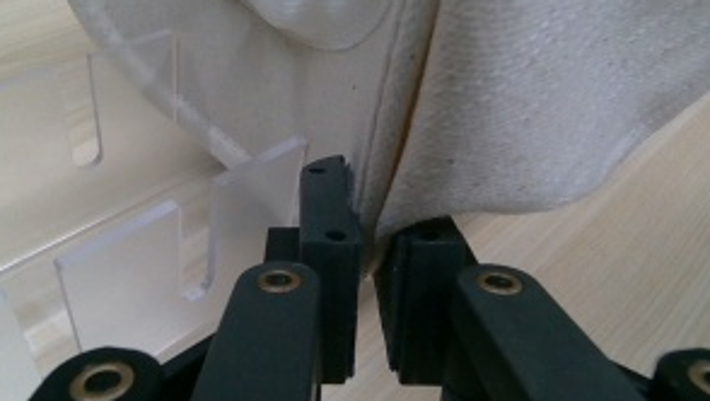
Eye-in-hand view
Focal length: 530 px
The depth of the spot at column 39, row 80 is 6 inches.
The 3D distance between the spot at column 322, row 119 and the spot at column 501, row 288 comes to 3 inches.
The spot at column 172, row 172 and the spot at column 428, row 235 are 6 inches apart.
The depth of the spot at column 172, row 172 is 8 inches.
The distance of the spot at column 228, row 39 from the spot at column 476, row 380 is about 5 inches.
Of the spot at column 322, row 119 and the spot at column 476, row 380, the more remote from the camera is the spot at column 322, row 119.
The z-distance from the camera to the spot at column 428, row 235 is 4 inches.
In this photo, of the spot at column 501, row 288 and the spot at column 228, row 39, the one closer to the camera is the spot at column 501, row 288.
